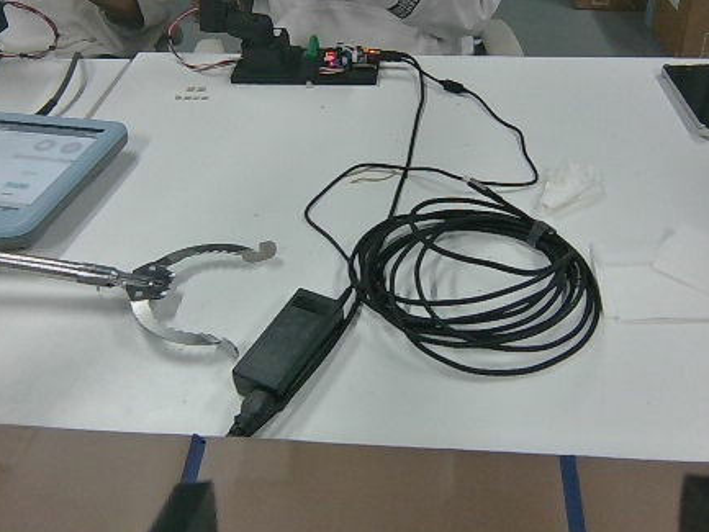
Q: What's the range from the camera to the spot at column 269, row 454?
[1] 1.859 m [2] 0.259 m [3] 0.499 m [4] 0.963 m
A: [3] 0.499 m
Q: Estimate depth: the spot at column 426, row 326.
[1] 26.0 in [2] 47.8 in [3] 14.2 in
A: [1] 26.0 in
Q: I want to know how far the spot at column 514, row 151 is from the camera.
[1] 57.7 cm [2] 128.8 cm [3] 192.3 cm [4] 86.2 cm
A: [4] 86.2 cm
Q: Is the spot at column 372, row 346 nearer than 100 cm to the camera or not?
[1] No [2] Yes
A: [2] Yes
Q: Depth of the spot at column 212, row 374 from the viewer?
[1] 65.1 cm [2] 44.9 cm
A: [1] 65.1 cm
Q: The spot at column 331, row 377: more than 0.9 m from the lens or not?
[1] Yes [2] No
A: [2] No
